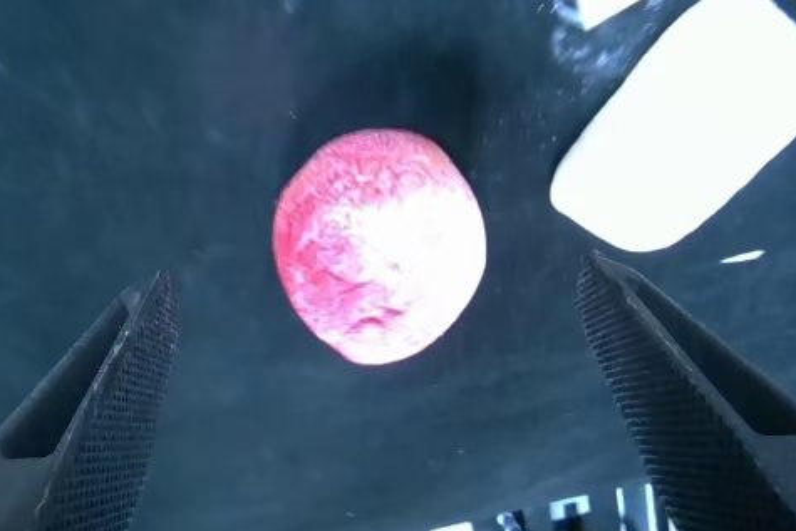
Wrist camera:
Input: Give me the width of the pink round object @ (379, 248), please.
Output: 63 mm.
